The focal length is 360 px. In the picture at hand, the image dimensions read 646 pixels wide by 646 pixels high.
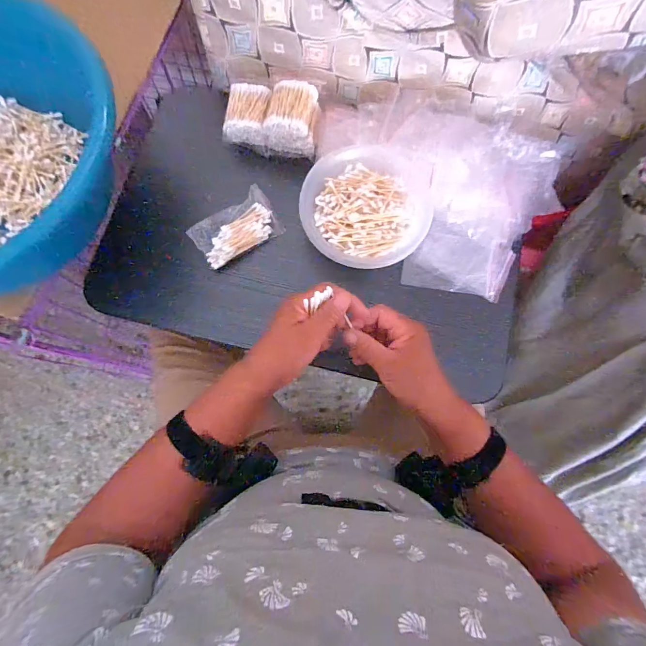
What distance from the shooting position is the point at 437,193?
1.620 ft

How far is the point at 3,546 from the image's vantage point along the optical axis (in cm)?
80.9

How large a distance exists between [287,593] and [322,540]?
4.2cm

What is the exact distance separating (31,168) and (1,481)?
2.544 ft

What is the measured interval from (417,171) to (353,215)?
0.116 m

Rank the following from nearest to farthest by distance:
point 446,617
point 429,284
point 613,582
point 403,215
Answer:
1. point 446,617
2. point 613,582
3. point 403,215
4. point 429,284

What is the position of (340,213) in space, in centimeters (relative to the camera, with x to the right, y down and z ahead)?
(2.3, -14.4, 47.6)

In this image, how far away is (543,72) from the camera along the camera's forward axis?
0.489m

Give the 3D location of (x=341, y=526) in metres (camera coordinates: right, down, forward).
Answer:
(0.013, 0.145, 0.259)

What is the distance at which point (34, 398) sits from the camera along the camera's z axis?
91.6 centimetres

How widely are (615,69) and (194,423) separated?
74.1 centimetres

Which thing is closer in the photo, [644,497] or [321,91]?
[321,91]

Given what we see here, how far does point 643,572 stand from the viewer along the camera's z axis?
905 millimetres

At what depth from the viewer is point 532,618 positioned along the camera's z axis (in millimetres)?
223

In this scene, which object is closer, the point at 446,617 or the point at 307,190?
the point at 446,617

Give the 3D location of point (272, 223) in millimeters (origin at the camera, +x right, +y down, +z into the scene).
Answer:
(-72, -142, 516)

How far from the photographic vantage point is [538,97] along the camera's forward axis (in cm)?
51.9

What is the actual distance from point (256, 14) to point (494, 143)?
13.67 inches

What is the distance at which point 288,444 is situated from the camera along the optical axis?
38.6cm

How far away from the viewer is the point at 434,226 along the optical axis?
0.510m

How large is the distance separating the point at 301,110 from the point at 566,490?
78.1 cm

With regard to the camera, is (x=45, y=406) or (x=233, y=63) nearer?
(x=233, y=63)

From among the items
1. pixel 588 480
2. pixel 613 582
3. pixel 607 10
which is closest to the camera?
pixel 607 10
